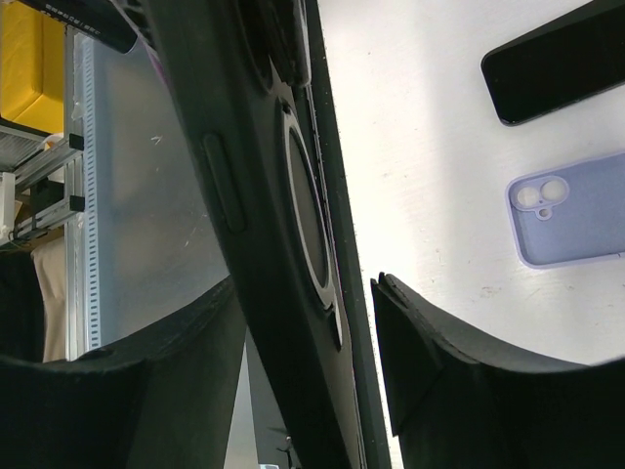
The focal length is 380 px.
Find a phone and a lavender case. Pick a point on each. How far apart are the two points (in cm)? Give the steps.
Phone: pixel (569, 61), depth ≈ 29.4 cm
Lavender case: pixel (567, 210), depth ≈ 28.9 cm
Offset in the image plane ≈ 11.7 cm
Depth offset = 29.4 - 28.9 = 0.5 cm
Distance = sqrt(offset in the image plane^2 + depth offset^2) = sqrt(11.7^2 + 0.5^2) = 11.7 cm
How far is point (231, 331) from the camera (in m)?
0.118
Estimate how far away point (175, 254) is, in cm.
54.0
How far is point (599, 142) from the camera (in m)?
0.285
